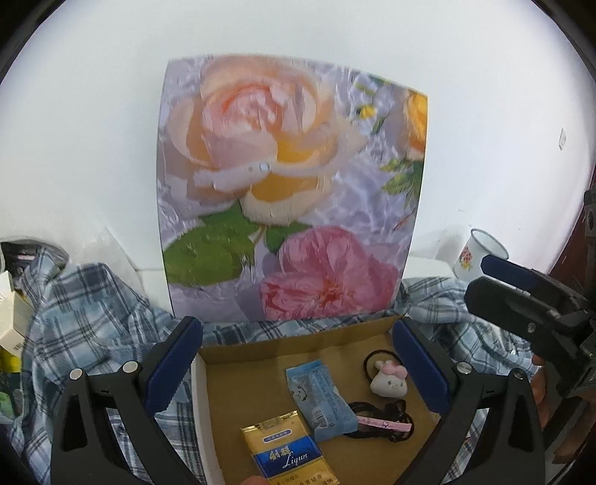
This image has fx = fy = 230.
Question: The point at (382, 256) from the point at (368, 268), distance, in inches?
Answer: The distance of the point at (382, 256) from the point at (368, 268) is about 1 inch.

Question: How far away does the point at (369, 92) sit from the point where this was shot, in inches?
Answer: The camera sees the point at (369, 92) at a depth of 8 inches.

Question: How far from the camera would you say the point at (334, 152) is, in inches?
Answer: Measured from the camera, the point at (334, 152) is 8 inches away.

